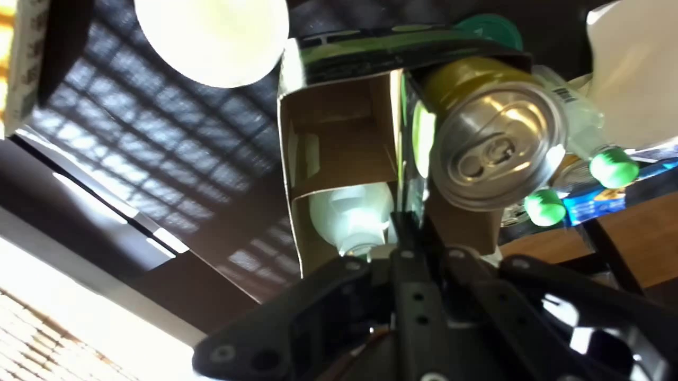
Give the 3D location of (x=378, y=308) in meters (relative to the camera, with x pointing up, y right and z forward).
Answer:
(-0.037, 0.012, 0.125)

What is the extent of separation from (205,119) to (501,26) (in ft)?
1.026

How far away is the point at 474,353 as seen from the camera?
0.087 metres

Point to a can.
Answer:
(498,143)

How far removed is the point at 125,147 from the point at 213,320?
851 mm

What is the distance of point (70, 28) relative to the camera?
1.174ft

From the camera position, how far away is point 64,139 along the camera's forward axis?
1.399 ft

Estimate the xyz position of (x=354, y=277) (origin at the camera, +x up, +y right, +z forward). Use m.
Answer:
(-0.025, 0.004, 0.114)

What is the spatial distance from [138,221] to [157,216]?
0.473 meters

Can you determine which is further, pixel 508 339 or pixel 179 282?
pixel 179 282

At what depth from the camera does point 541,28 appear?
0.372 meters

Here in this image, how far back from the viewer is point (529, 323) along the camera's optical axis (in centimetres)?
8.8

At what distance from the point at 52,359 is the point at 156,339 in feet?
0.816

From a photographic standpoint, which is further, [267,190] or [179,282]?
[179,282]

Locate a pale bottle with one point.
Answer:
(352, 212)

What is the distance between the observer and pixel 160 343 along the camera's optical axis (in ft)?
3.444

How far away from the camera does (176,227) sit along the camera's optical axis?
515 millimetres

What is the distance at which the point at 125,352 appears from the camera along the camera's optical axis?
959 millimetres

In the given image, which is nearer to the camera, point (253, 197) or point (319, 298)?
point (319, 298)
